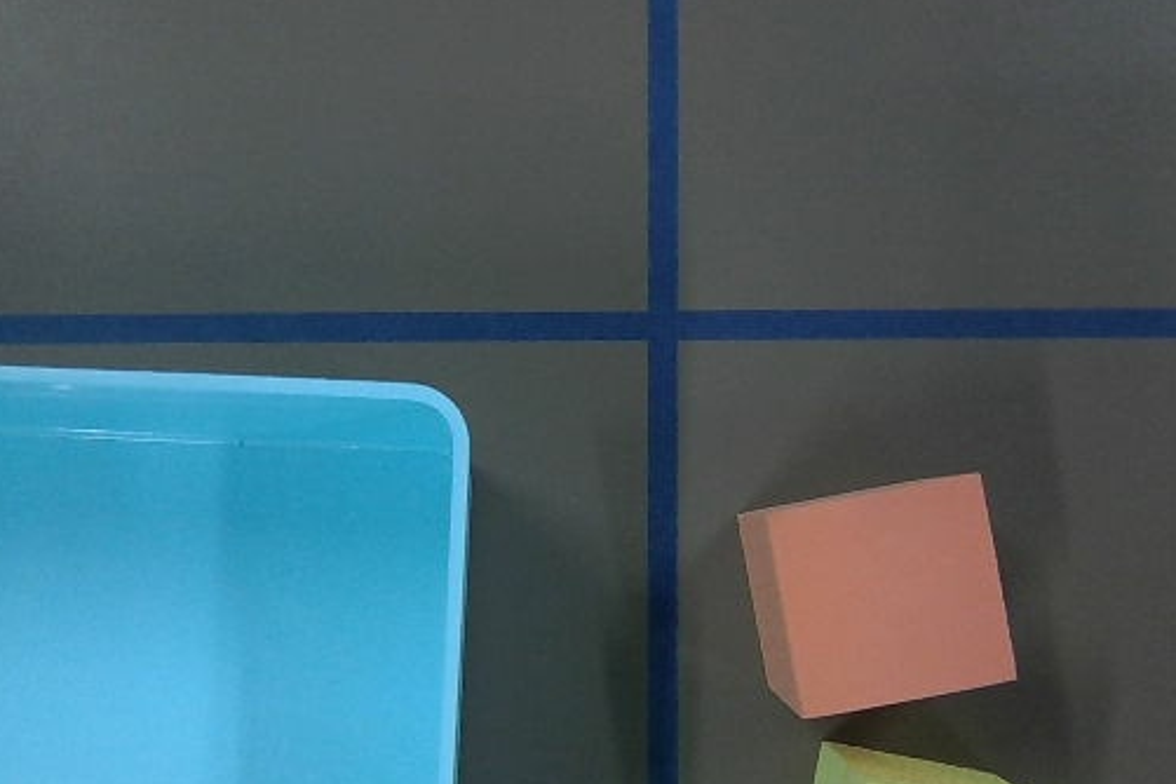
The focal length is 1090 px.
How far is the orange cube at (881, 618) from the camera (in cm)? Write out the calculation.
Physical size ≈ 6.2 cm
Opposite edges: (859, 492), (897, 703)
Size in the image = √((897 − 859)² + (703 − 492)²) = 214 px
Distance = focal length × physical size ÷ size in the image = 1090 × 6.2 ÷ 214 = 31.6 cm
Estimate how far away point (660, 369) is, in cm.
37.3
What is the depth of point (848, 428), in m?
0.371
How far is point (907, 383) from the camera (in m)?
0.371
